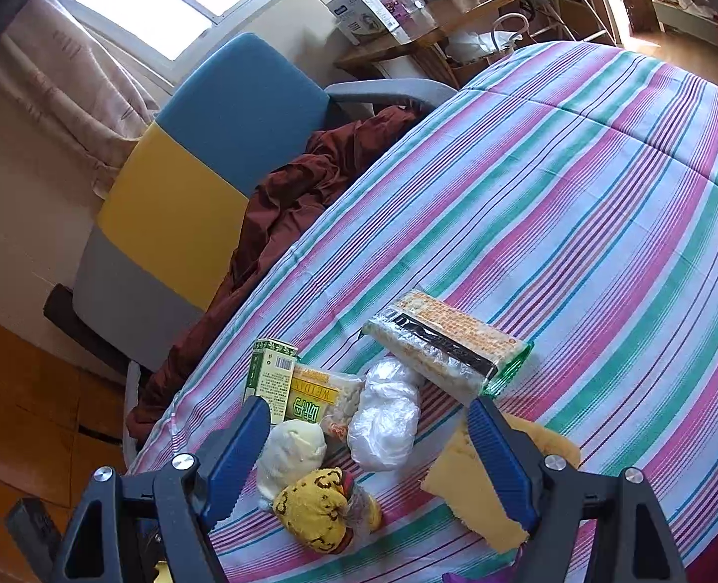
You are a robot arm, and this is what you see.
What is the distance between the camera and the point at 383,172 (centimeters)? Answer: 34.8
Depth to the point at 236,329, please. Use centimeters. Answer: 38.6
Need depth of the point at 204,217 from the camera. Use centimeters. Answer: 78.0
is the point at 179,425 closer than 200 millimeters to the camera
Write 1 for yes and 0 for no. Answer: 0
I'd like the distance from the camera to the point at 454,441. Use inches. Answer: 5.6
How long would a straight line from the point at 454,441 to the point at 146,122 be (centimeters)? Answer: 113.5
